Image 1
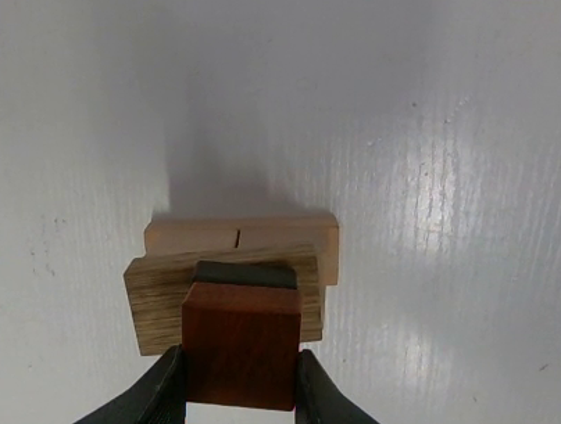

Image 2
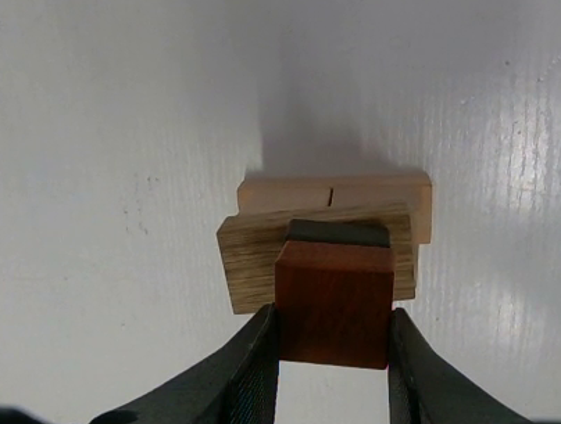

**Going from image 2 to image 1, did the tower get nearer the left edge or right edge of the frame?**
left edge

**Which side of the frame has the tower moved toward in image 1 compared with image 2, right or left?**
left

